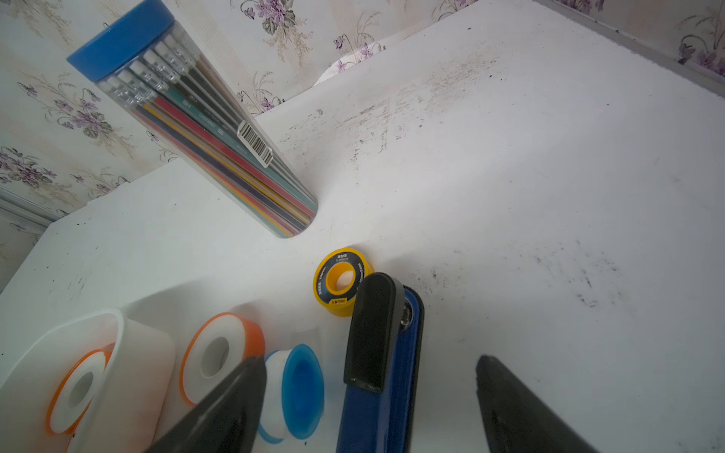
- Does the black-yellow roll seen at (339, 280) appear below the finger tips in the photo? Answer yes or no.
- no
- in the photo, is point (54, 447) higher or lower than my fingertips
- lower
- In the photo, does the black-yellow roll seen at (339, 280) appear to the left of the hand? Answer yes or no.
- yes
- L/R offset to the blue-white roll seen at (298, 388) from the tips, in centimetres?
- 4.6 centimetres to the left
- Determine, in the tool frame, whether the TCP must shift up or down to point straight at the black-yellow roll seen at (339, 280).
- down
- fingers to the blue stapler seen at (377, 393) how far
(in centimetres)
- about 5.8 centimetres
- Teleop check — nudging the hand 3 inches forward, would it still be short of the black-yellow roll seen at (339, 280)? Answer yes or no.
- yes
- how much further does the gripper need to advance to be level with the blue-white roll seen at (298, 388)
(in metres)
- about 0.045 metres
